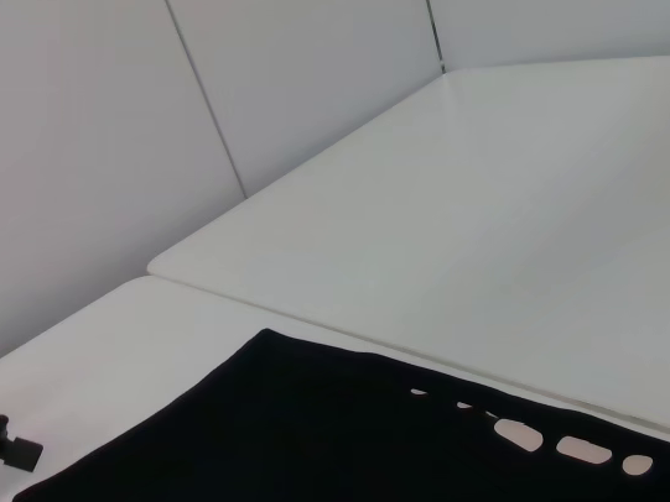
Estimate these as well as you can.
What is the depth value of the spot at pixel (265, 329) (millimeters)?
It's about 614 millimeters away.

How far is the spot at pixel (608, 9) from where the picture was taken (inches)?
Roughly 36.6 inches.

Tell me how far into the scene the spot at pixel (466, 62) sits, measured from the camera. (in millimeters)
Maybe 1106 millimeters.

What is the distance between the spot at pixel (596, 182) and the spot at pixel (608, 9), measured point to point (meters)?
I'd say 0.362 meters.

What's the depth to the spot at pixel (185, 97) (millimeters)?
I'd estimate 873 millimeters.

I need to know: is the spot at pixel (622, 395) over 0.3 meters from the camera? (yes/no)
yes

